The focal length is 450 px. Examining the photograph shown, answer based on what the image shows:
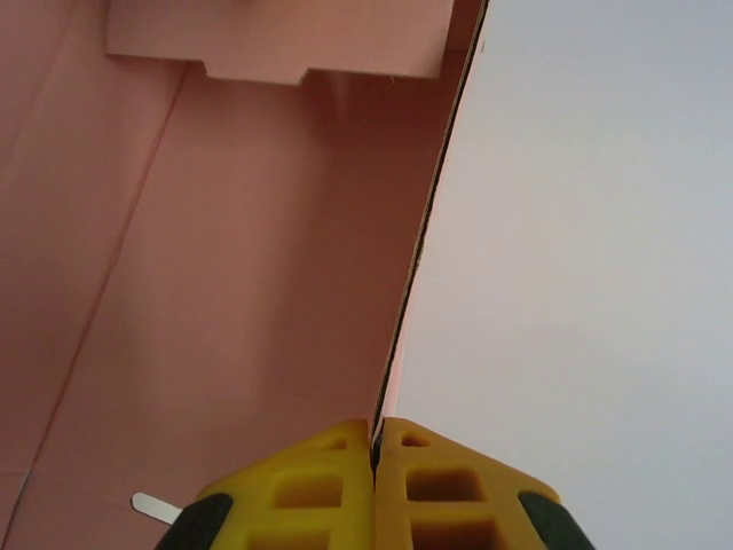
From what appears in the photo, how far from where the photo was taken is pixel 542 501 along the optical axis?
6.2cm

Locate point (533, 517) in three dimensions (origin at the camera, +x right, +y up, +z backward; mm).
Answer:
(22, -32, -58)

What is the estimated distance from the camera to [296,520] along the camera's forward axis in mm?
59

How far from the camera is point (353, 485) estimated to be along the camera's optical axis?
6.7 cm

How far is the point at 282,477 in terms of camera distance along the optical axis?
0.07 m

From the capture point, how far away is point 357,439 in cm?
8.1

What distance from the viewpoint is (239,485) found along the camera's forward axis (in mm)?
67

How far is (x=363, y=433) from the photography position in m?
0.08

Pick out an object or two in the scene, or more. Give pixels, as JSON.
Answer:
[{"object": "raised pink panel", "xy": [229, 252]}]

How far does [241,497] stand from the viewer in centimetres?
6.3
